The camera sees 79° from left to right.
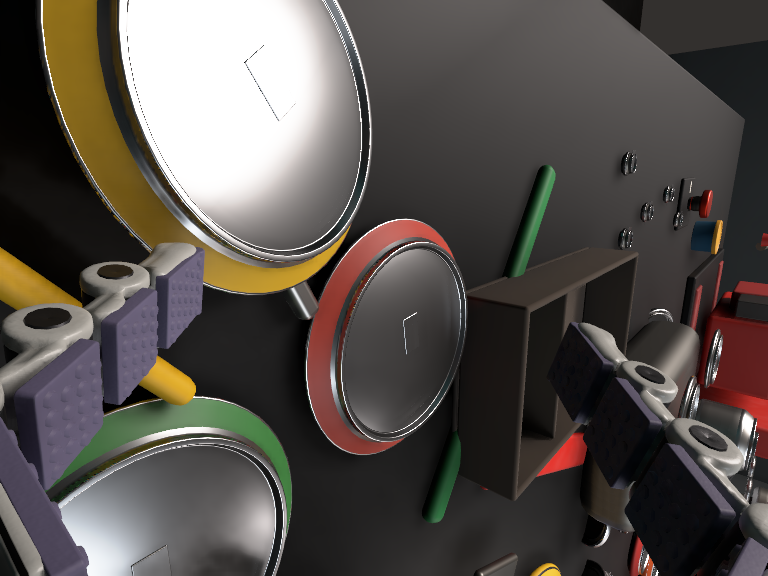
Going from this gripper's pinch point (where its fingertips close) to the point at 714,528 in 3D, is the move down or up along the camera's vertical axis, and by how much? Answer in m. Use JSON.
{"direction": "down", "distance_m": 0.036}

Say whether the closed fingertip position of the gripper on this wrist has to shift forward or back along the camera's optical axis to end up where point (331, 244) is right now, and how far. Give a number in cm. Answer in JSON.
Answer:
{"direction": "forward", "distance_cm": 5.9}

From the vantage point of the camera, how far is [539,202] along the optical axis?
1.414 ft

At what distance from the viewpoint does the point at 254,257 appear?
0.566ft

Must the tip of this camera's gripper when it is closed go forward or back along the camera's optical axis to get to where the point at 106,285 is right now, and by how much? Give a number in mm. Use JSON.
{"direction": "back", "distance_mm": 42}

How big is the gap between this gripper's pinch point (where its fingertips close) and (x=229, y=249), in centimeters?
6.2

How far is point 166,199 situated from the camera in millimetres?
145

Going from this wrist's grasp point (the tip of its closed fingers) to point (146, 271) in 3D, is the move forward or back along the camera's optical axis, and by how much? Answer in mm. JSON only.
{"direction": "back", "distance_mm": 32}

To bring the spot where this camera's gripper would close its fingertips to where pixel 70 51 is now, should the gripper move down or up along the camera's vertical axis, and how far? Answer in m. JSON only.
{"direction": "up", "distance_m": 0.073}

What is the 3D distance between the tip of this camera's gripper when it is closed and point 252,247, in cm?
5.8

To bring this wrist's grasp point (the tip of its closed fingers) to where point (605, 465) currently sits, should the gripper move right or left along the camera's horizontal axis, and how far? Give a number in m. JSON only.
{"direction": "right", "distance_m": 0.056}

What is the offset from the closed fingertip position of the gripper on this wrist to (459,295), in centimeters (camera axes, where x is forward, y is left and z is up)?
(18.4, -5.4, 0.3)

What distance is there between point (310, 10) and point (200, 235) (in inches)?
4.44

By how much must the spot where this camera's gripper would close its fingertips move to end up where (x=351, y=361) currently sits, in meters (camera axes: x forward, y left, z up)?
(0.107, 0.019, -0.032)

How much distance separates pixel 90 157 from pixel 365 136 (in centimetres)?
13.2

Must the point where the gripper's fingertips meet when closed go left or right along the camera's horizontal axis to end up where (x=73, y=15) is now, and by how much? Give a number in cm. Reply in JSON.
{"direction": "left", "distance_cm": 8.4}

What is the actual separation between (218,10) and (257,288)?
0.326ft

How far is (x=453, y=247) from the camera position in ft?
1.166

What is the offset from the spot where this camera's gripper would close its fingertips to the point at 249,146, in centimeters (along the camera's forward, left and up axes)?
(2.1, 5.0, 6.1)

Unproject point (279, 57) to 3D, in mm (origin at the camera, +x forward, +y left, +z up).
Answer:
(182, 41, 91)
